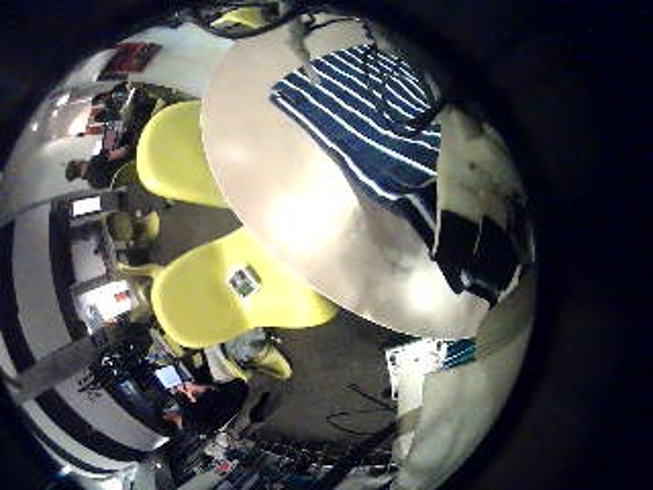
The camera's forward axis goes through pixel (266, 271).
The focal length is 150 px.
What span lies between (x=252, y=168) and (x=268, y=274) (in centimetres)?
47.4

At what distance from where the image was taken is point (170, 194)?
1.171 ft

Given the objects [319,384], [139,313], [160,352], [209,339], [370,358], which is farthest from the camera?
[139,313]

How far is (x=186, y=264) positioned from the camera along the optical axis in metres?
0.624

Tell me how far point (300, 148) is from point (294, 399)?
219.5 centimetres

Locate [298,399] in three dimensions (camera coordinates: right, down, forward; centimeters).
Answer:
(39.3, 152.0, 146.1)

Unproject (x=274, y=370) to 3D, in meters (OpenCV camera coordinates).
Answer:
(0.083, 0.966, 1.330)

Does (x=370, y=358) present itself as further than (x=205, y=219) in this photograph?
No

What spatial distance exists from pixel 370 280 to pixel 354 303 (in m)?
0.041

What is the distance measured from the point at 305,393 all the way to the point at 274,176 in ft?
6.364

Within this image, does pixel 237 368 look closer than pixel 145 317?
Yes

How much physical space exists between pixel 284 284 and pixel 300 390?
4.994 feet

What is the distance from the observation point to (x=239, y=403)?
86.6 cm

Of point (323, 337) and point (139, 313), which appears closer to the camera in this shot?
point (323, 337)

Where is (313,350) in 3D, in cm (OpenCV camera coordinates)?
(40.3, 67.0, 118.4)

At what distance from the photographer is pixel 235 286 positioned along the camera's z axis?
0.760 m

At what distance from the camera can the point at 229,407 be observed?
812 mm

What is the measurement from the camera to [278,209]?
22.2 centimetres

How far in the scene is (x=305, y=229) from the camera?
8.27 inches

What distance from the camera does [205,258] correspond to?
2.256 ft

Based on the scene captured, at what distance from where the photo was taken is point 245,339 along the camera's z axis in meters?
1.124

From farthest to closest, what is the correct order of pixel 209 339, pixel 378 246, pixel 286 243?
pixel 209 339 → pixel 286 243 → pixel 378 246

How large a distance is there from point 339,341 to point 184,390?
145.5 cm
